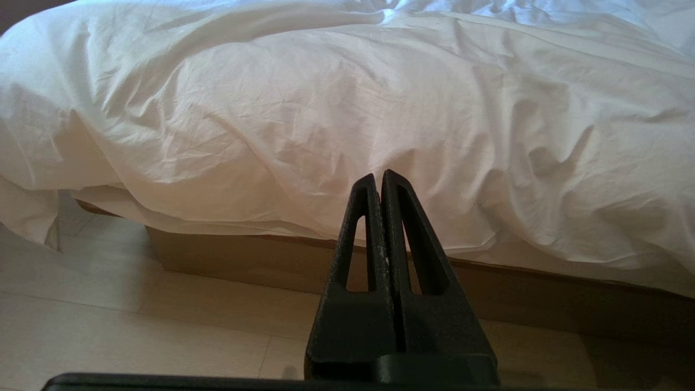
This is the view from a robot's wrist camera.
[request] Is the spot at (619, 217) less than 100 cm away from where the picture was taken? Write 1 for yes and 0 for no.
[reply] 1
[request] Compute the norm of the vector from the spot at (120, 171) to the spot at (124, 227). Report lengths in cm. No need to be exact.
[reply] 63 cm
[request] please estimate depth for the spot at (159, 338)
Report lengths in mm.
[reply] 832 mm
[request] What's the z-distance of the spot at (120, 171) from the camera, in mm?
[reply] 528 mm
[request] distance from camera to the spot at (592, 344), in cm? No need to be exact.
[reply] 90 cm
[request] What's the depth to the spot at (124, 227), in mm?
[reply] 1056 mm
